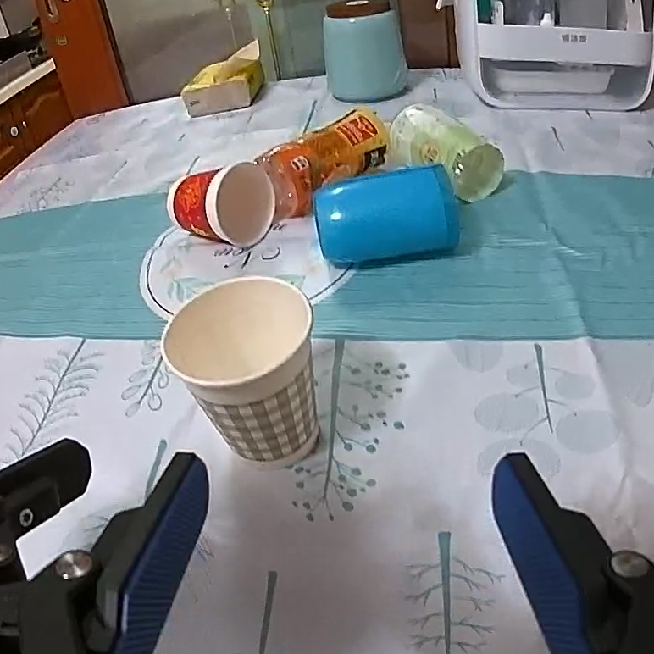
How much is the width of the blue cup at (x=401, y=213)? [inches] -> 2.5 in
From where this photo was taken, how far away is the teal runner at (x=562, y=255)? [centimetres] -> 37.3 cm
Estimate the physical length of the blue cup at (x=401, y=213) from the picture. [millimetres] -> 102 mm
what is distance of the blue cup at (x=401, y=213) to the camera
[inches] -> 14.0 in
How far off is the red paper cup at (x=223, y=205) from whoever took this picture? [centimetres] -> 39.3 cm
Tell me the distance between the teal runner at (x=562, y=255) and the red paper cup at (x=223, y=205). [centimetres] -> 26.7 cm
